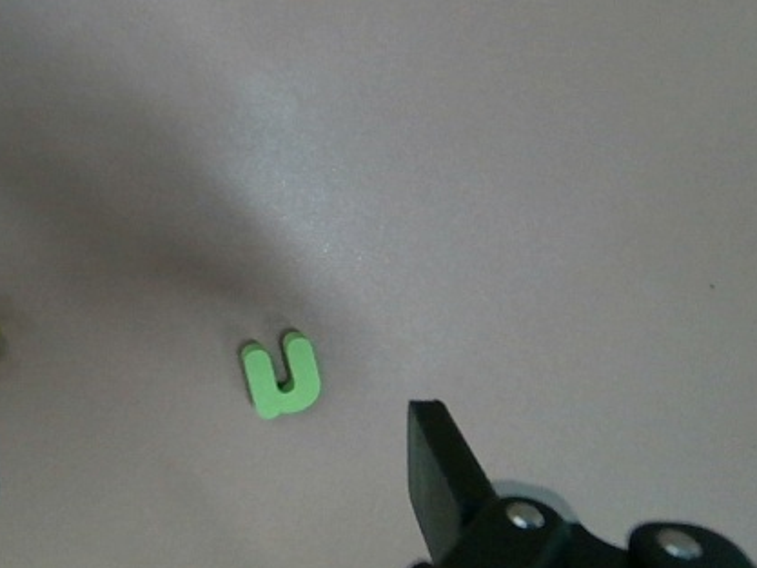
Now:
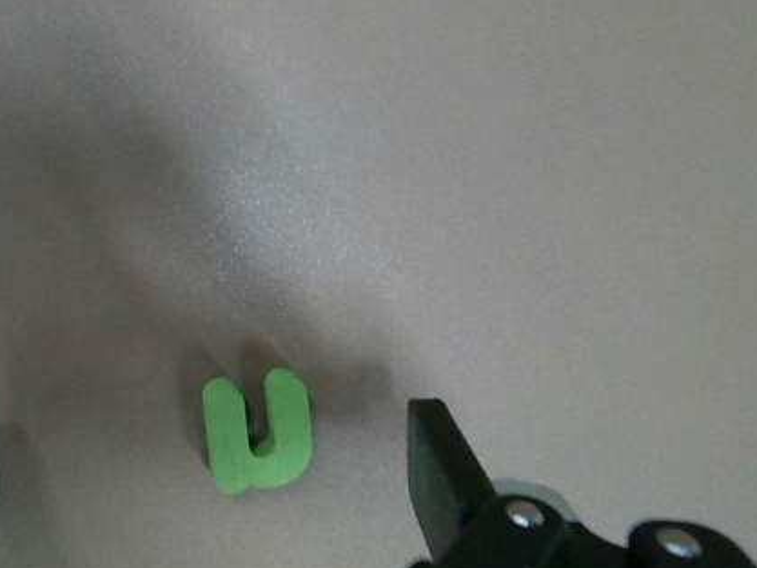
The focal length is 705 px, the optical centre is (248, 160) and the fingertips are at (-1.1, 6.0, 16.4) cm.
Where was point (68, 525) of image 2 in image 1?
[164, 450]
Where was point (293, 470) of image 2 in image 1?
[309, 399]
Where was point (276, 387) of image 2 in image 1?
[292, 346]
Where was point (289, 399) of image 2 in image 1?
[301, 353]
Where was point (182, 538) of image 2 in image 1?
[241, 452]
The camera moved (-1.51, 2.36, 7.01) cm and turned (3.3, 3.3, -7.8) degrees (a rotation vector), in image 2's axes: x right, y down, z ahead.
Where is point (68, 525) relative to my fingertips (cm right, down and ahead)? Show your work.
Same point in image 1: (164, 450)
Lens distortion: small
With the camera's turn undone = (164, 450) rotated by (-3.3, -3.3, 7.8) degrees = (77, 484)
Disparity in y = 484 − 525 = -41 px
Pixels from centre = 484 − 160 = 324 px
Depth = (focal length × move down − pixels from centre × move ahead) ÷ disparity = (705 × 2.36 − 324 × 7.01) ÷ (-41) = (1663.8 − 2271.24) ÷ (-41) = -607.44 ÷ (-41) = 14.8 cm
Right of the camera = (x − centre x) × depth ÷ focal length = (68 − 248) × 14.8 ÷ 705 = -3.8 cm
Down from the camera = (y − centre y) × depth ÷ focal length = (525 − 160) × 14.8 ÷ 705 = 7.7 cm
From the fingertips = (right, down, depth) − fingertips = (-3.8, 7.7, 14.8) − (-1.1, 6.0, 16.4) = (-2.7, 1.7, -1.6) cm
Is that point where the fingertips would close? maybe
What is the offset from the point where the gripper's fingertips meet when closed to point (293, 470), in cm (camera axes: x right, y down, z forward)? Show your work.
Same point in image 1: (309, 399)
Lens distortion: small
With the camera's turn undone = (309, 399) rotated by (-3.3, -3.3, 7.8) degrees = (233, 448)
Disparity in x = 233 − 293 = -60 px
Pixels from centre = 233 − 248 = -15 px
Depth = (focal length × move right − pixels from centre × move ahead) ÷ disparity = (705 × (-1.51) − (-15) × 7.01) ÷ (-60) = (-1064.55 − (-105.15)) ÷ (-60) = -959.4 ÷ (-60) = 16.0 cm
Right of the camera = (x − centre x) × depth ÷ focal length = (293 − 248) × 16.0 ÷ 705 = 1.0 cm
Down from the camera = (y − centre y) × depth ÷ focal length = (470 − 160) × 16.0 ÷ 705 = 7.0 cm
From the fingertips = (right, down, depth) − fingertips = (1.0, 7.0, 16.0) − (-1.1, 6.0, 16.4) = (2.1, 1.0, -0.4) cm
Is that point where the fingertips would close? maybe
